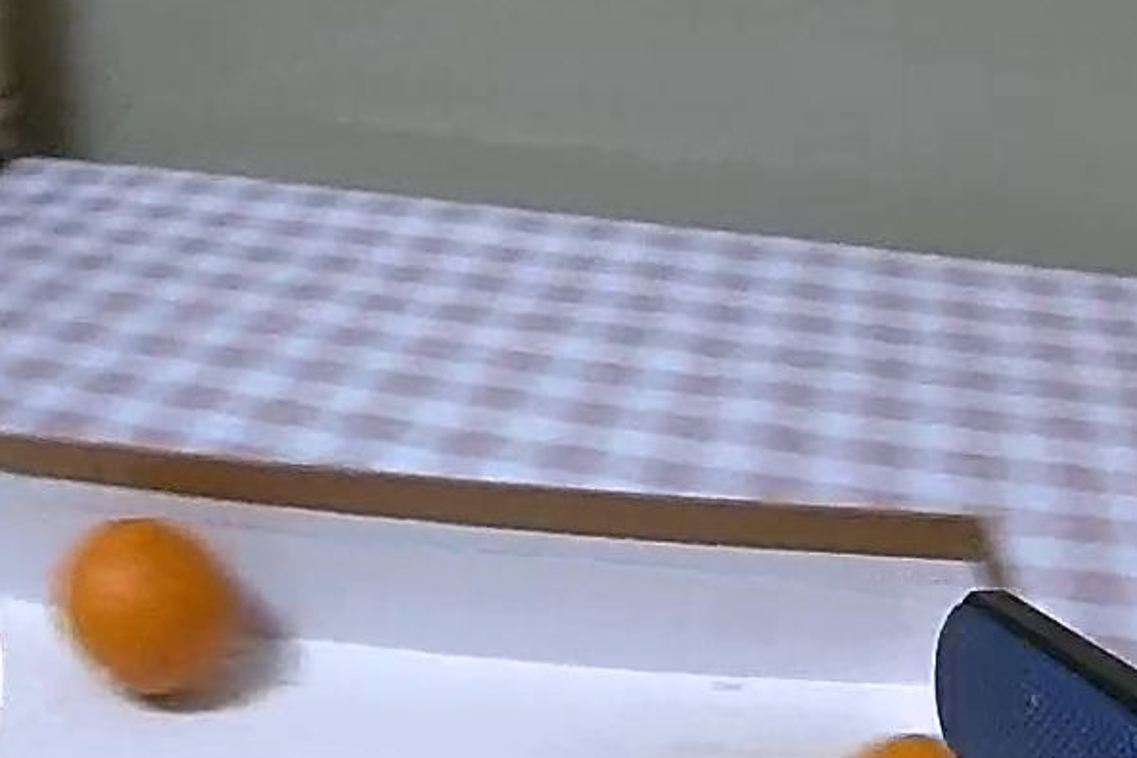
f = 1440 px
The true width of the small orange fruit located at (x=146, y=595) is 4cm.
The white cardboard tray located at (x=497, y=674) has a depth from the camera of 31cm.
The small orange fruit located at (x=146, y=595) has a depth from the camera of 28cm.
